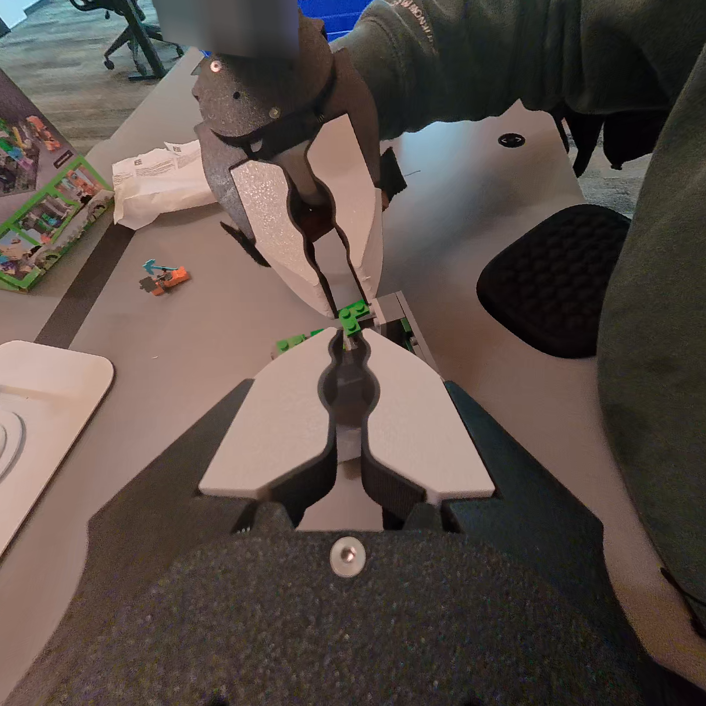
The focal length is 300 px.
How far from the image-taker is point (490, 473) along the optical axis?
0.067 m

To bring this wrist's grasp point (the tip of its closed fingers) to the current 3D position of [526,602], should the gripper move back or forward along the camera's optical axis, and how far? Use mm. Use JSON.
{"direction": "back", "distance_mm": 99}

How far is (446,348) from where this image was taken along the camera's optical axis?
27.6 centimetres

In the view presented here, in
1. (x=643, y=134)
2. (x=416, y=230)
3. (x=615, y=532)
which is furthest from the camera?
(x=643, y=134)

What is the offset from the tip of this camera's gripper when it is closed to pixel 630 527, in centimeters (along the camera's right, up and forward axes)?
(18.9, -12.7, 5.6)

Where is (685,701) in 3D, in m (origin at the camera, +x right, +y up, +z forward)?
(0.172, -0.180, 0.153)

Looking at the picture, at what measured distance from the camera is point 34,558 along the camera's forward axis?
227mm

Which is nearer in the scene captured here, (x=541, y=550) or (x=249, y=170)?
(x=541, y=550)

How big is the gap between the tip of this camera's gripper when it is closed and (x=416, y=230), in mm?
260

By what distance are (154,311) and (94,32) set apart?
5045 mm

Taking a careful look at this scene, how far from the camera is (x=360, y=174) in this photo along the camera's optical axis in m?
0.146

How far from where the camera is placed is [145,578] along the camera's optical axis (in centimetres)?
4.9

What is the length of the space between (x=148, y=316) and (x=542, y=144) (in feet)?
1.797

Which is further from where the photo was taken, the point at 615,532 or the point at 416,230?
the point at 416,230

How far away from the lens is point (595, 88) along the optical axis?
0.231m

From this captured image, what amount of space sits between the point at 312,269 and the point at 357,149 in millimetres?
63

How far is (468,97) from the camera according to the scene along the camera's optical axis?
0.241 meters

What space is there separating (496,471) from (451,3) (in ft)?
0.982

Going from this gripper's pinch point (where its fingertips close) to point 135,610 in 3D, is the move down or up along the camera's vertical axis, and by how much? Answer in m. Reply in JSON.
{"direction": "down", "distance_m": 0.046}

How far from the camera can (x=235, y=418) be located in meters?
0.079

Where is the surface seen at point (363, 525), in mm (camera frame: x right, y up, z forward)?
(8, -126, 217)

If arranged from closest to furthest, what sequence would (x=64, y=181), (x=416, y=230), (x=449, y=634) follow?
(x=449, y=634) → (x=416, y=230) → (x=64, y=181)

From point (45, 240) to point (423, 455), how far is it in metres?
0.528

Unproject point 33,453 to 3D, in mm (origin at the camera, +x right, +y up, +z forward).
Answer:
(-285, -89, 264)

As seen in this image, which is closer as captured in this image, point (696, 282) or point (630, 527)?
point (696, 282)

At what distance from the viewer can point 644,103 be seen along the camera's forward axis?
0.238m

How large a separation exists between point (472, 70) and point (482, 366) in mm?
232
